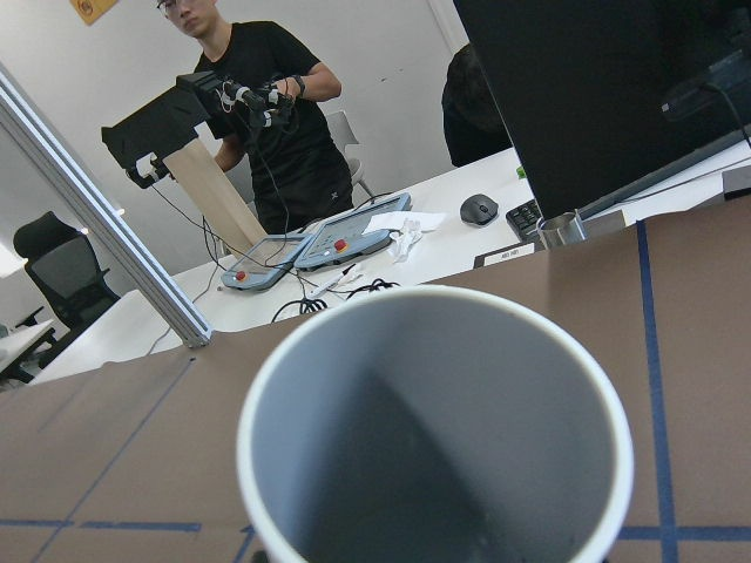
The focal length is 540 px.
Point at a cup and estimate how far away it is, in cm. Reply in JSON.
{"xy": [428, 422], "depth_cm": 15.9}
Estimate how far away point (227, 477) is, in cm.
68.0
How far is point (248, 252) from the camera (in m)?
1.666
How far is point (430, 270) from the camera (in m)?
1.068
